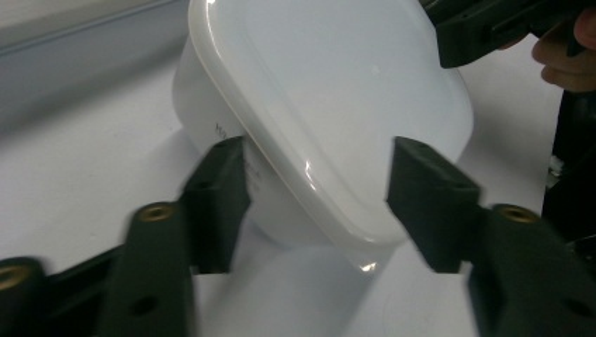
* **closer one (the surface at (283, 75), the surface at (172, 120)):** surface at (283, 75)
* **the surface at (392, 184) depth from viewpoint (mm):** 97
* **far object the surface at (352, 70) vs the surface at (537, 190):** surface at (537, 190)
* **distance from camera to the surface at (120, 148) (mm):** 146
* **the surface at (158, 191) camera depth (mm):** 142
